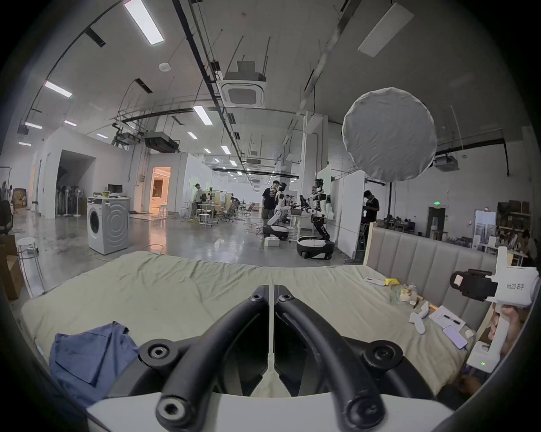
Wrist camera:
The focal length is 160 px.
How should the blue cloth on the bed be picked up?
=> Pinch a raised fold and lift.
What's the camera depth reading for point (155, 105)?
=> About 15.1 feet.
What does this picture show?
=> A gripper's view over a bed with a pale green cover and some items on it, in a large open workshop-like room with people and equipment in the background.
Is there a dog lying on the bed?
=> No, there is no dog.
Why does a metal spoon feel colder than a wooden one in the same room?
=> Metal conducts heat away from your hand faster than wood does.
